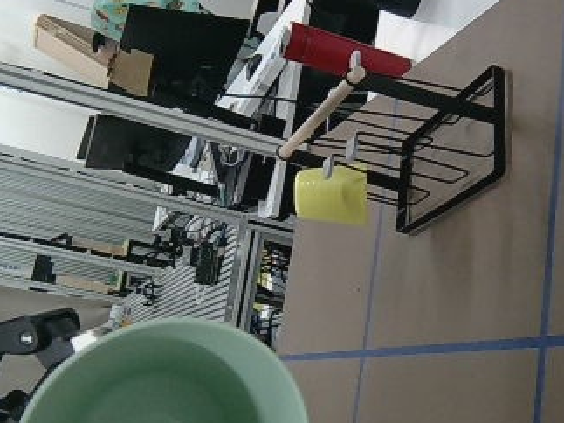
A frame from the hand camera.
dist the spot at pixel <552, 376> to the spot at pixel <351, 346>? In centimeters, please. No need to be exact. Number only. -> 47
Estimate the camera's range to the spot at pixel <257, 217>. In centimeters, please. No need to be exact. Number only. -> 210
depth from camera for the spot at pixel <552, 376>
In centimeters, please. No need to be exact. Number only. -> 67
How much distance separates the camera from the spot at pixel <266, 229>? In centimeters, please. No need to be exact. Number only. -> 209
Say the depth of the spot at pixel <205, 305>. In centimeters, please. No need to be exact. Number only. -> 226
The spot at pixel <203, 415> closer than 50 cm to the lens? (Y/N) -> Y.
